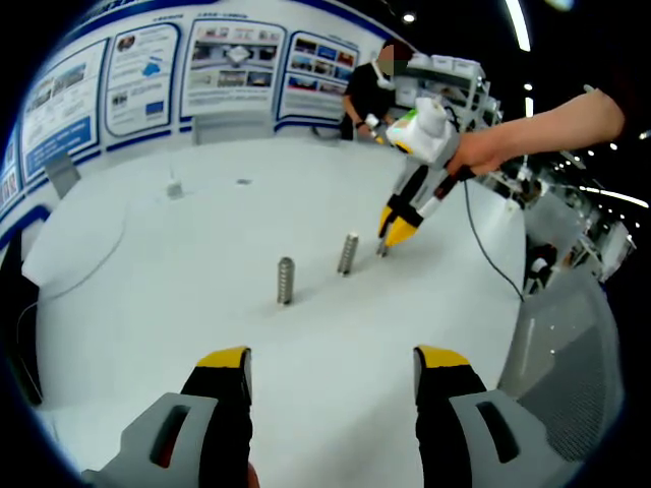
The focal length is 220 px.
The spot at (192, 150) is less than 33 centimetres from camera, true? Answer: no
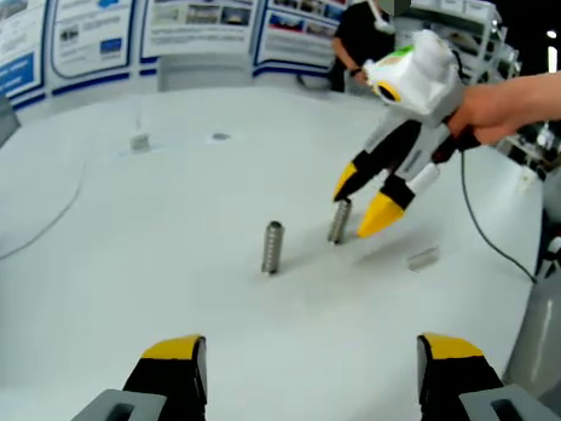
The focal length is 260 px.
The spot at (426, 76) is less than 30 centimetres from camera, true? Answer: yes
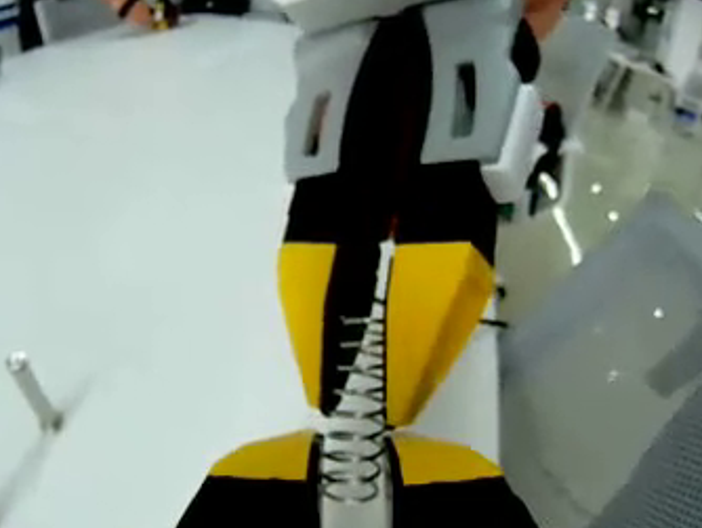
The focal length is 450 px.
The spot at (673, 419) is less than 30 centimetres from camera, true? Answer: yes
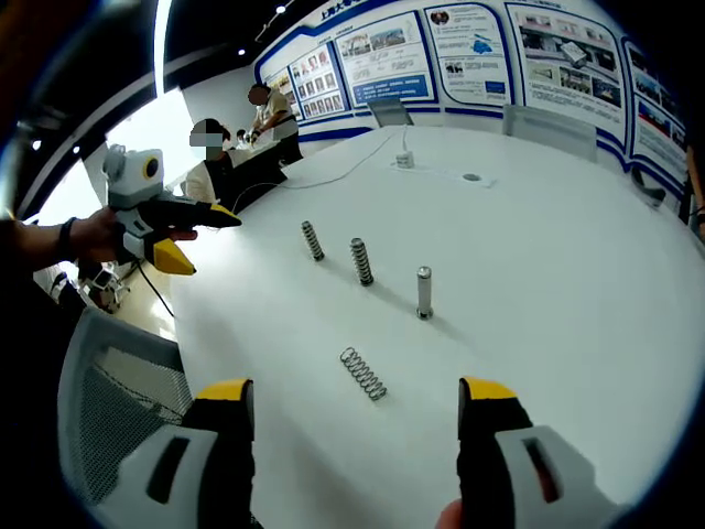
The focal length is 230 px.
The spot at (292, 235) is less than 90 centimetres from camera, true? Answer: yes
